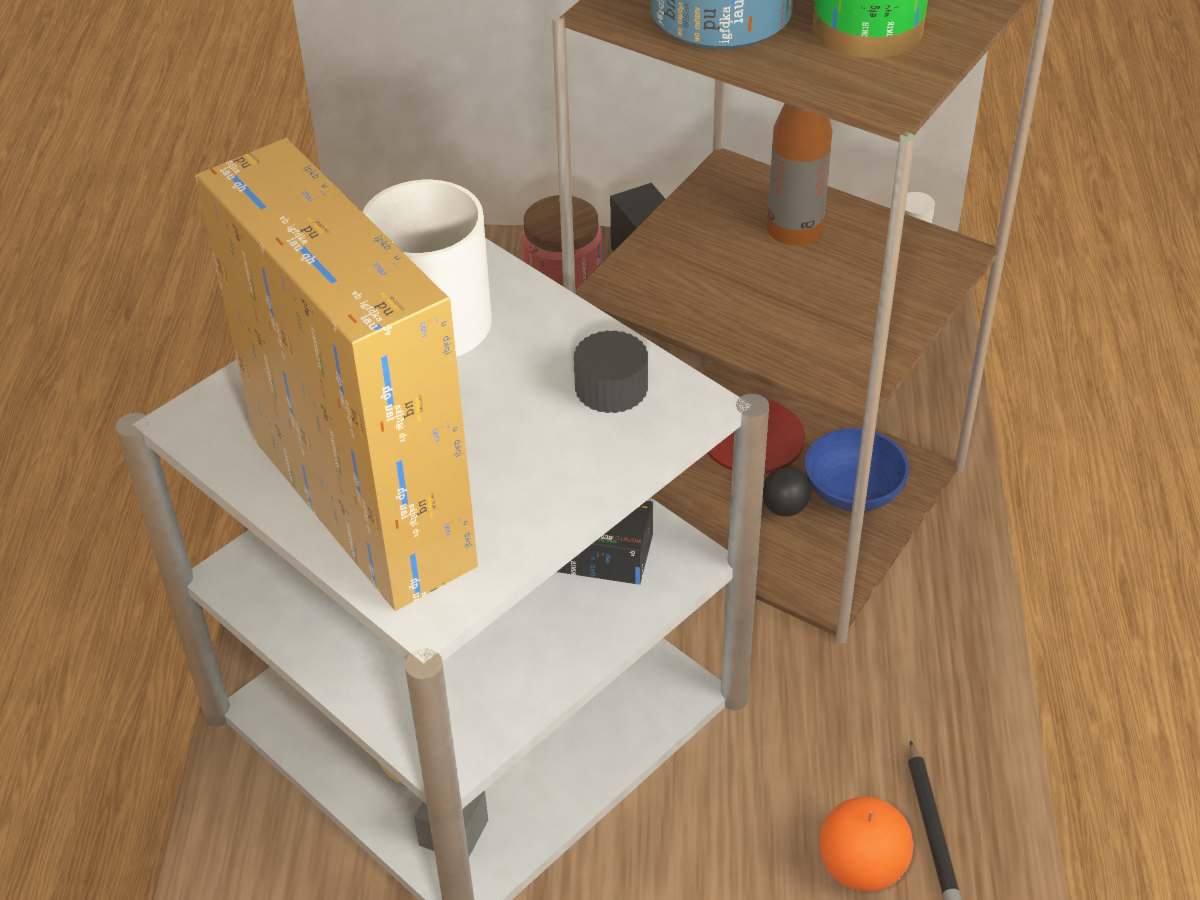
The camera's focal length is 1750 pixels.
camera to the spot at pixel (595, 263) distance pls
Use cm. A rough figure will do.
Depth: 157 cm.

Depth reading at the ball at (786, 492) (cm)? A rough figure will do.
Approximately 141 cm.

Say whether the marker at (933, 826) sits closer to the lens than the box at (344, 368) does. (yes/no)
no

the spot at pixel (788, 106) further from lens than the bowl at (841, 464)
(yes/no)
no

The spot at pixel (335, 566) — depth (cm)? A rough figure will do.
Its depth is about 101 cm.

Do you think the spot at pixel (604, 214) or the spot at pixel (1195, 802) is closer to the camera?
That's the spot at pixel (604, 214).

